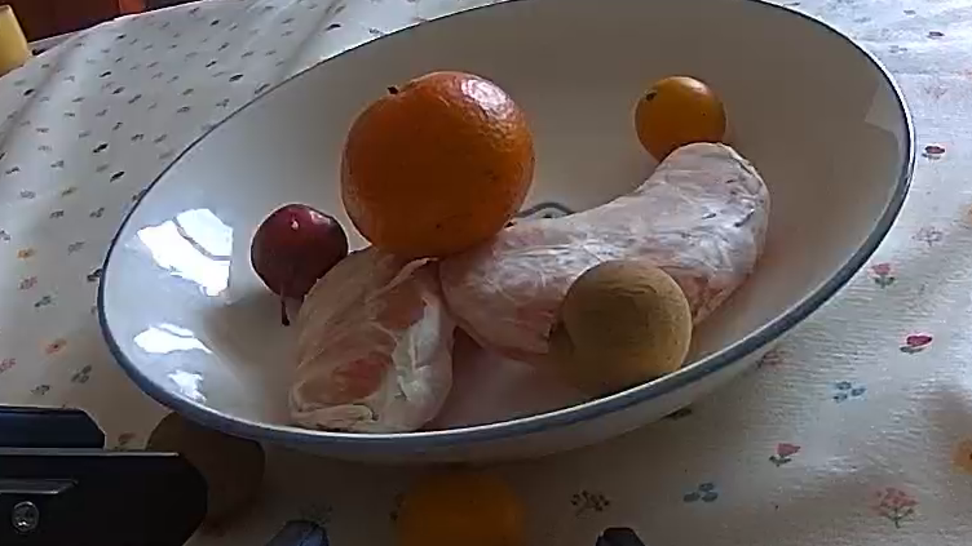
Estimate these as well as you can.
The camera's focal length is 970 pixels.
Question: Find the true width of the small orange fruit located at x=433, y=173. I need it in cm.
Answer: roughly 4.4 cm

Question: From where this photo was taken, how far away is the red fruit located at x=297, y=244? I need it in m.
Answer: roughly 0.251 m

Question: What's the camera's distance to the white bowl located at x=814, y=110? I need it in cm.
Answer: roughly 23.2 cm

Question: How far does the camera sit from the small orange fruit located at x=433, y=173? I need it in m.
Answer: roughly 0.200 m

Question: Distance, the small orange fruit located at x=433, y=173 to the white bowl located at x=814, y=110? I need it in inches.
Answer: roughly 4.1 in

